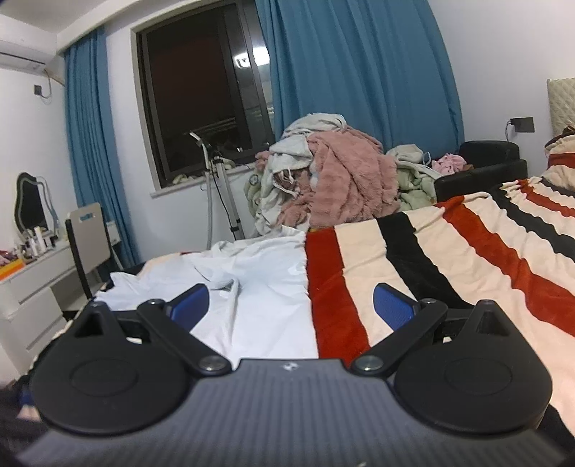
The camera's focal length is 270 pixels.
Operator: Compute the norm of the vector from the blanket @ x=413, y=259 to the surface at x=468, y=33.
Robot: 174.9 cm
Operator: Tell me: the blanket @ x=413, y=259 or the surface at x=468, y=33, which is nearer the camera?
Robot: the blanket @ x=413, y=259
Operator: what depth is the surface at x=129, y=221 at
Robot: 178.0 cm
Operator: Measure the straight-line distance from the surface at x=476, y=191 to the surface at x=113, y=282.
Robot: 150.5 cm
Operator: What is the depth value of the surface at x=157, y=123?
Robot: 173.7 cm
